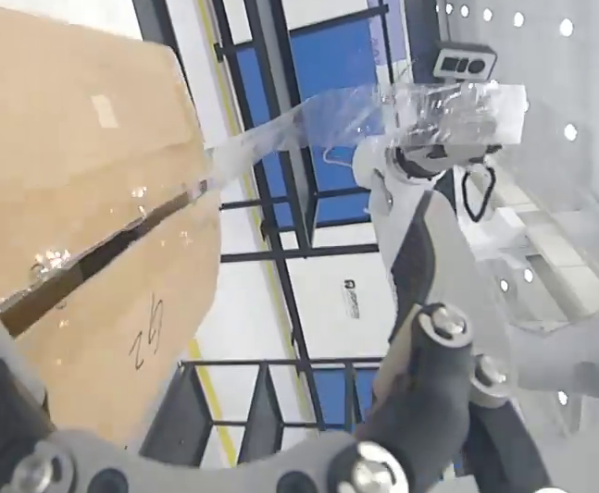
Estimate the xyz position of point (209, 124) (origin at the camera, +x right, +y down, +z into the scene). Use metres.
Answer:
(-0.564, -0.780, 2.755)

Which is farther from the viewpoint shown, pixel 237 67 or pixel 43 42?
pixel 237 67

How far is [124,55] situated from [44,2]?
24.9cm

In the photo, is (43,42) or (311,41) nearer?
(43,42)

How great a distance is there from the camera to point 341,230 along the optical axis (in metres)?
3.33

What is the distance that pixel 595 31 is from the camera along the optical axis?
4.41m

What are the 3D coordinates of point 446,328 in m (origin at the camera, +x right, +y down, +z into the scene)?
(0.026, 0.014, 0.088)

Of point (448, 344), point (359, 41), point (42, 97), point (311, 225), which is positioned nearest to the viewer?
point (448, 344)

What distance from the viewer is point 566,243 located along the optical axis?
195.35 inches

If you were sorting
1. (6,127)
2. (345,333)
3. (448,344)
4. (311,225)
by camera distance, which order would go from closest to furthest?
(448,344)
(6,127)
(311,225)
(345,333)

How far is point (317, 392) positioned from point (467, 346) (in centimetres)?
392.1

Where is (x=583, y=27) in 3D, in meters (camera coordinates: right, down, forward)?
(2.720, -2.084, 4.431)

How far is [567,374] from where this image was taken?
0.61 meters

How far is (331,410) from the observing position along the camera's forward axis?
390.7 centimetres

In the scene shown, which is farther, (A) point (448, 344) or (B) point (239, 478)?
(A) point (448, 344)

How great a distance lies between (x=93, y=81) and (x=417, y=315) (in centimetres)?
21.3

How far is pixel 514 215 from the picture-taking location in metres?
5.01

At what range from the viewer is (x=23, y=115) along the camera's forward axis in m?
0.16

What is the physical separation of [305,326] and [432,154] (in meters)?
3.36

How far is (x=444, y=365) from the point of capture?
0.273 ft

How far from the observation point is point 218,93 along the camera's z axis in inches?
115.52

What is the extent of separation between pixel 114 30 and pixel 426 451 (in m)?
0.64

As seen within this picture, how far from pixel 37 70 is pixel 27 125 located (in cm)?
3.2
